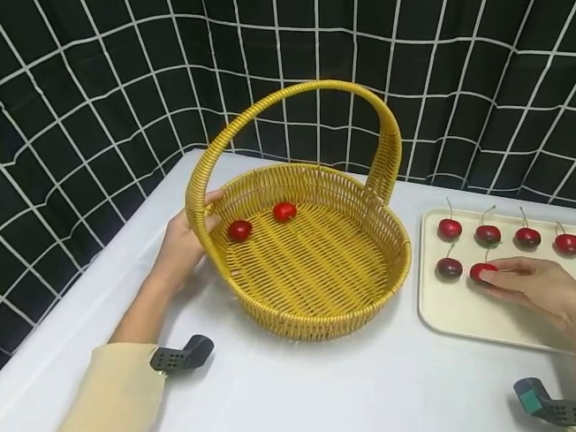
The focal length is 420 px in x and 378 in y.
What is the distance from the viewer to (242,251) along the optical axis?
0.58 metres

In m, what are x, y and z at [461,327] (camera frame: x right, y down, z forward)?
(0.199, 0.141, 0.476)

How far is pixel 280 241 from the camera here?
58.7cm

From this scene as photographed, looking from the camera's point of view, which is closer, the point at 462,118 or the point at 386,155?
the point at 386,155

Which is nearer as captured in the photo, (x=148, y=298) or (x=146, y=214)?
(x=148, y=298)

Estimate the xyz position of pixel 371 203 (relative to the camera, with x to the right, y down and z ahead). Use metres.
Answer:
(0.112, -0.019, 0.558)

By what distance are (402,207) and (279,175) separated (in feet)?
0.64

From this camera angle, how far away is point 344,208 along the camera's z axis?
23.98 inches

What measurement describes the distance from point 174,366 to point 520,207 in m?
0.50

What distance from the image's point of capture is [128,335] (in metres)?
0.43

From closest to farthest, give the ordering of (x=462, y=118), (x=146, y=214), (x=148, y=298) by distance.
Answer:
(x=148, y=298) → (x=462, y=118) → (x=146, y=214)

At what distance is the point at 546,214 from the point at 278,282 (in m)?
0.40

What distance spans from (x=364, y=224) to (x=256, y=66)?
298mm

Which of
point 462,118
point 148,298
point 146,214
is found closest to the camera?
point 148,298

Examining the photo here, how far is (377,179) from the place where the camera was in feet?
1.72

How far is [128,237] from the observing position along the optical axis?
612 mm

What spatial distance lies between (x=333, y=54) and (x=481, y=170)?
11.90 inches

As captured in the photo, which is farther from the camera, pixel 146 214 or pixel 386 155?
pixel 146 214

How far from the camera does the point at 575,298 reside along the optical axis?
1.340ft

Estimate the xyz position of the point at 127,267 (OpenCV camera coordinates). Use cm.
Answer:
(-20.9, 7.4, 57.8)

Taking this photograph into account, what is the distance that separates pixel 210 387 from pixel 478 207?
43.1 cm

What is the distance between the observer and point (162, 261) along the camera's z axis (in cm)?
48.2

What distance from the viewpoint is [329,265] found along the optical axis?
0.56 m
